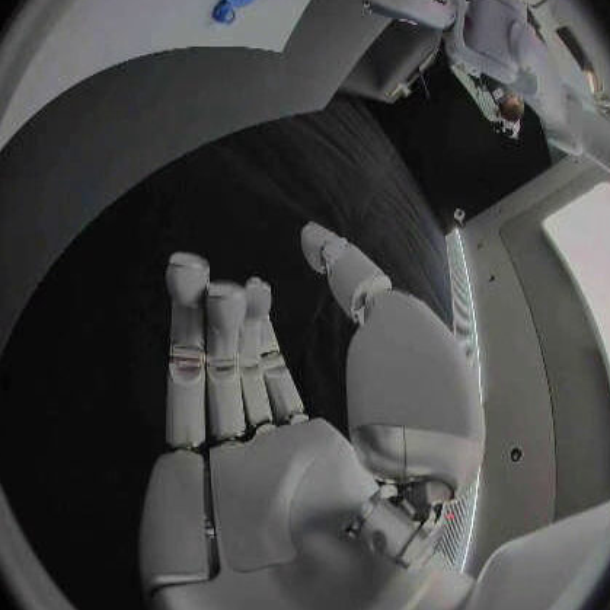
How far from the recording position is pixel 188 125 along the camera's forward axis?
0.221m

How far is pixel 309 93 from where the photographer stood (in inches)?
17.92

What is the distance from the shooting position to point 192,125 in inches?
8.99

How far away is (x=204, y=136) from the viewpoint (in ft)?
0.891

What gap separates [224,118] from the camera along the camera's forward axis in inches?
11.04

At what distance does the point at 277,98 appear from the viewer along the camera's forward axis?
358 millimetres

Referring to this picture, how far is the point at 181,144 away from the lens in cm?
23.7

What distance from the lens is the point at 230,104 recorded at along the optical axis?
260 millimetres
